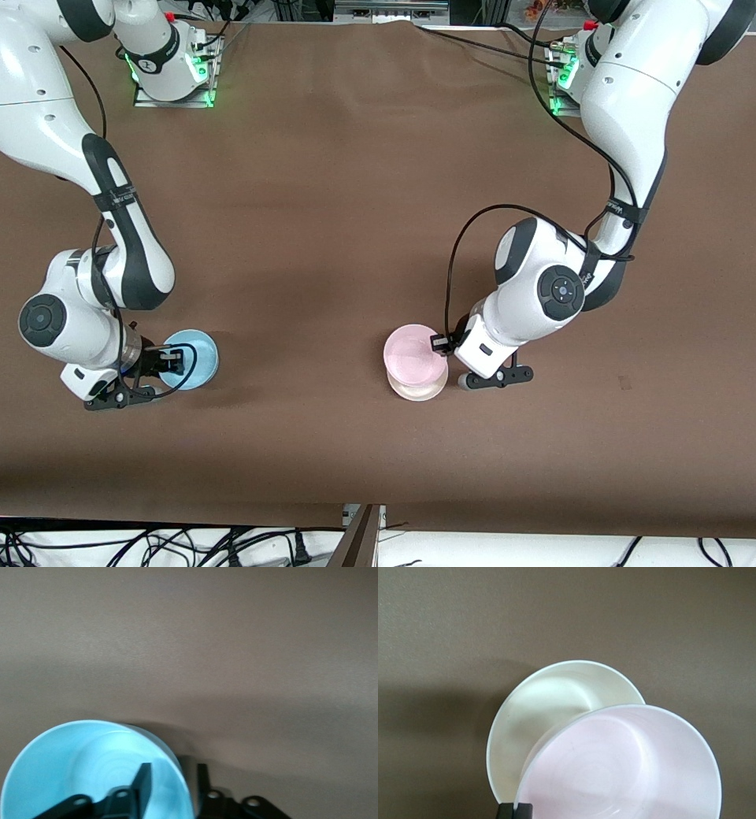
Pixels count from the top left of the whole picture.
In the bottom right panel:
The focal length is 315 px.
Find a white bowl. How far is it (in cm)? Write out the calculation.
Pixel: (540, 716)
Edge pixels: (487, 764), (614, 669)
Apparent span = √((614 - 487)² + (764 - 669)²) = 159 px
True span ≈ 12.6 cm
Distance = focal length · true span / apparent span = 315 · 12.6 / 159 = 25.0 cm
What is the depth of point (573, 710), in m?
0.252
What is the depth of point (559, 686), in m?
0.246
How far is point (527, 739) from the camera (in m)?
0.244
